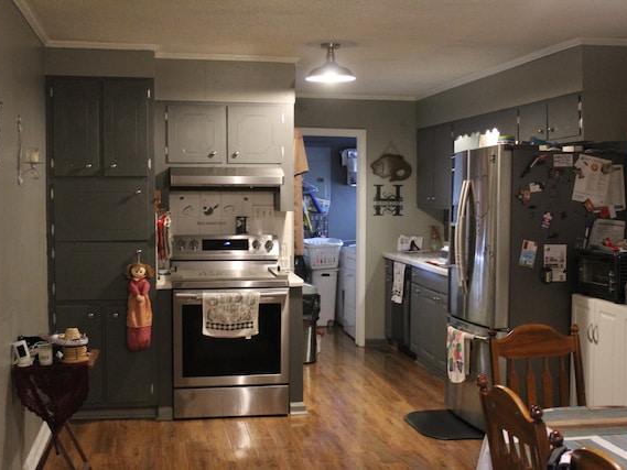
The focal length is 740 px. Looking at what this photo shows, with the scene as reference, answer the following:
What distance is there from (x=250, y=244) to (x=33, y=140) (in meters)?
1.82

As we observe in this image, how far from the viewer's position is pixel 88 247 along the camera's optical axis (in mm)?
4803

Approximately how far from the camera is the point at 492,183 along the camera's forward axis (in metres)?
4.40

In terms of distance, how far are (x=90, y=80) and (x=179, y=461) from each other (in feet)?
7.99

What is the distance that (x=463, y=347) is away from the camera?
4.57 m

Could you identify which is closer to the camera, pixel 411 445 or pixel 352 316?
pixel 411 445

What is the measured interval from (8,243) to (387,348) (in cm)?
430

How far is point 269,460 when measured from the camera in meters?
4.12

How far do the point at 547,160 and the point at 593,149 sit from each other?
0.46m

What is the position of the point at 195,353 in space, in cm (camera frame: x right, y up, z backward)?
(-77, -78, -489)

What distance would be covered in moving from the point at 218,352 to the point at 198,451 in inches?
31.3

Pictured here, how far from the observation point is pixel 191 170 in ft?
17.1

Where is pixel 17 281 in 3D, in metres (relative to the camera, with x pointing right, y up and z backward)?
(-1.44, -0.22, -3.63)

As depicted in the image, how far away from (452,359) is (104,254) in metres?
2.33

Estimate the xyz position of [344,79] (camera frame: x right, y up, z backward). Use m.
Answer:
(0.19, 0.94, -4.52)

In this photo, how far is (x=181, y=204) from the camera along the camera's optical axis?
5498 millimetres

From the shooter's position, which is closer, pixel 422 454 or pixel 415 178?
pixel 422 454

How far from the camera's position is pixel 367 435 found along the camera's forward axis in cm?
454

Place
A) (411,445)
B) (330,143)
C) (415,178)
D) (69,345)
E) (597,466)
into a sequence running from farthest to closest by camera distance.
1. (330,143)
2. (415,178)
3. (411,445)
4. (69,345)
5. (597,466)

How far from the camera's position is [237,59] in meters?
5.19

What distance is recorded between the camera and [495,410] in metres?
1.95

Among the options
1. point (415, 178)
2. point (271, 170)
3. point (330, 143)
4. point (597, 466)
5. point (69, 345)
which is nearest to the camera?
point (597, 466)

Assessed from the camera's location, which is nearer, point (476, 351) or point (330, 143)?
point (476, 351)
